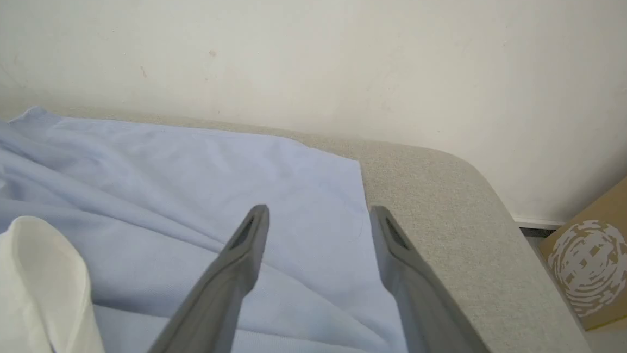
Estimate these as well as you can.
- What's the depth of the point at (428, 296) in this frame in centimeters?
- roughly 6.6 centimeters
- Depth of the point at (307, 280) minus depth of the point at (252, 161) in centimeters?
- roughly -11.1 centimeters
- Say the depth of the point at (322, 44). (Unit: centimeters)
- roughly 41.3 centimeters
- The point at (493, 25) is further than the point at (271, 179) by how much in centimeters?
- roughly 8.1 centimeters
